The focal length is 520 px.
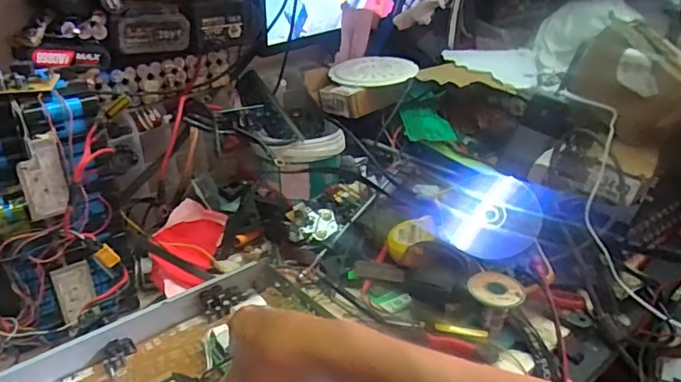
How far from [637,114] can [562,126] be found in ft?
0.31

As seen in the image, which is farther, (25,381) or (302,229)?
(302,229)

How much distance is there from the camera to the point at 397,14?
96.4 cm

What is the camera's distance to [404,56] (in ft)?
3.00

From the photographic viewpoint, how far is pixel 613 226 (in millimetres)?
678

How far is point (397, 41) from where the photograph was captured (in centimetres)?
94.2

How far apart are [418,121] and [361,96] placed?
0.319ft

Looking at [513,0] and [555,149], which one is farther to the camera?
[513,0]

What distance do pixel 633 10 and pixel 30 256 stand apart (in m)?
0.90

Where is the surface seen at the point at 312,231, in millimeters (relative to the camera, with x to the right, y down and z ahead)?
(-39, 55, 711)

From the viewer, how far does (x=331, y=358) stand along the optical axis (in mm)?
309

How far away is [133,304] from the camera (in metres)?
0.63

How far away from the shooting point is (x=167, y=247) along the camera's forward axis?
0.68 m

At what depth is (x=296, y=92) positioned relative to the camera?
2.850 ft

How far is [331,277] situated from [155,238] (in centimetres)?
23.9

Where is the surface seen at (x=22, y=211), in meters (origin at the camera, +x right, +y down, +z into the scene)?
(-0.317, 0.020, 0.496)

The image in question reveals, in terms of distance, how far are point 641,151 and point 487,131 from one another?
215 millimetres

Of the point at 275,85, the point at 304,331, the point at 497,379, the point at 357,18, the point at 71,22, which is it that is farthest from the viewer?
the point at 357,18

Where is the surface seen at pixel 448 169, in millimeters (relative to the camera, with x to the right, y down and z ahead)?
(159, -32, 784)

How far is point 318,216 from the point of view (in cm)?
72.8

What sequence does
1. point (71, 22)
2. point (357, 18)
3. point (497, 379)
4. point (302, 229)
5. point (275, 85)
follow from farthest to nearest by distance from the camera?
point (357, 18) > point (275, 85) > point (302, 229) > point (71, 22) > point (497, 379)

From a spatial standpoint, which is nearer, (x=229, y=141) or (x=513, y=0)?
(x=229, y=141)

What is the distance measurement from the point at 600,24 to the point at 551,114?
20.3 centimetres
